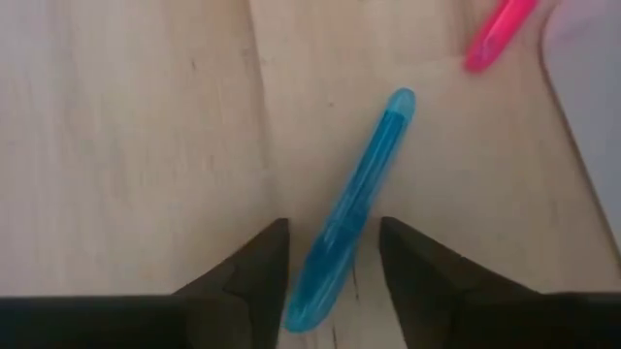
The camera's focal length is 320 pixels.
Q: You're looking through the wrist camera. How would you move to aim straight at the pink marker near (x=497, y=36), in cm?
A: 5.5 to the right, then 6.3 up
Q: You're looking through the wrist camera. How would you move to aim straight at the translucent blue stick-shaped marker near (x=354, y=206), in cm?
A: 0.5 to the right, then 0.9 up
Q: Say the depth of the translucent blue stick-shaped marker near (x=354, y=206). Measure in cm. Just the number.
A: 10.6
Q: What forward advance puts the fingertips level with the pink marker near (x=497, y=36), in cm? Just the number.
A: 2.2
